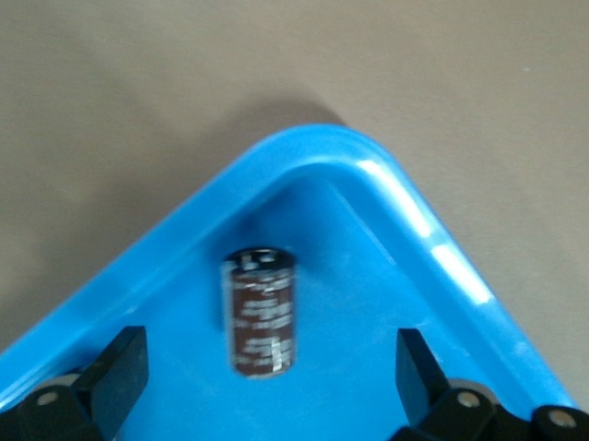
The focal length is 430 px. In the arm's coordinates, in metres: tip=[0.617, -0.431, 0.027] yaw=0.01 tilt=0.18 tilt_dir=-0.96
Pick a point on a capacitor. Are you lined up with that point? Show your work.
Capacitor: pixel (260, 311)
Where the gripper would land: (271, 351)
Offset right in the picture ≈ -0.004 m
Offset up in the picture ≈ 0.020 m
Picture right, in the arm's axes = (cos(yaw), sin(yaw)) = (cos(0.01), sin(0.01)) = (1.000, 0.010)
Picture up, in the arm's axes = (-sin(yaw), cos(yaw)) = (-0.010, 1.000)
Move = offset right × picture right + offset up × picture up = -0.004 × (1.000, 0.010) + 0.020 × (-0.010, 1.000) = (-0.004, 0.020) m
Target = tip + move = (0.617, -0.431) + (-0.004, 0.020) = (0.613, -0.411) m
Distance to move = √((-0.004)² + 0.020²) = 0.02040 m
Lined up (within 0.02 m)? 0.02040 ≥ 0.02, so no
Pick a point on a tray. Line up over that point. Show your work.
Tray: pixel (318, 150)
Where the gripper would land: (271, 351)
Offset right in the picture ≈ 0.019 m
Offset up in the picture ≈ 0.078 m
Picture right, in the arm's axes = (cos(yaw), sin(yaw)) = (cos(0.01), sin(0.01)) = (1.000, 0.010)
Picture up, in the arm's axes = (-sin(yaw), cos(yaw)) = (-0.010, 1.000)
Move = offset right × picture right + offset up × picture up = 0.019 × (1.000, 0.010) + 0.078 × (-0.010, 1.000) = (0.018, 0.078) m
Target = tip + move = (0.617, -0.431) + (0.018, 0.078) = (0.635, -0.353) m
Distance to move = √(0.018² + 0.078²) = 0.080 m
Lined up before the move (within 0.02 m)? 0.080 ≥ 0.02, so no
